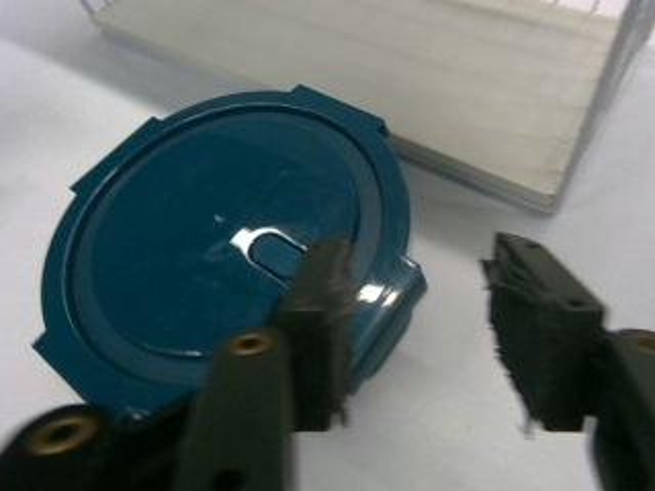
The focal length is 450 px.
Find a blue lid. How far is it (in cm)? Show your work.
Position in the image: (252, 176)
Endpoints: (45, 268), (408, 229)
Apparent size = √((408 - 45)² + (268 - 229)²) = 365 px
Real size ≈ 14.6 cm
Distance = focal length × real size / apparent size = 450 × 14.6 / 365 = 18.0 cm
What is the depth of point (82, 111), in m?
0.327
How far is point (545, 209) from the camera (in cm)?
23.6
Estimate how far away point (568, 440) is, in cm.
18.8
